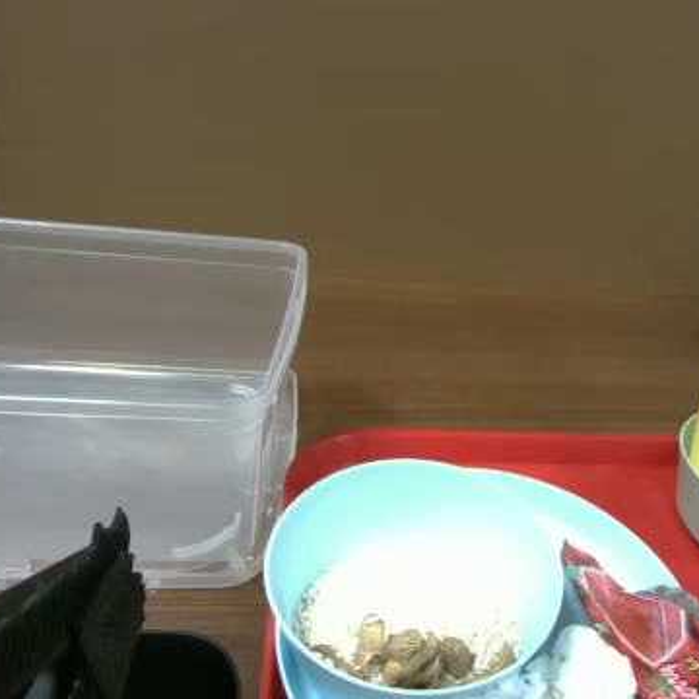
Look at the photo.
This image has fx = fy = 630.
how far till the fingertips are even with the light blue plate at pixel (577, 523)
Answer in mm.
192 millimetres
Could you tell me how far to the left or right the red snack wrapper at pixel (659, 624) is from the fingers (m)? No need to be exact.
Right 0.10 metres
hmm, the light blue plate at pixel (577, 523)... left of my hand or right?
Right
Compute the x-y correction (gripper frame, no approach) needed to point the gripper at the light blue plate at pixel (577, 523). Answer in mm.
Right 73 millimetres / down 159 millimetres
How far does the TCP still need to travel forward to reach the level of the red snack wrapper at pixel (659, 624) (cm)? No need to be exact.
13 centimetres
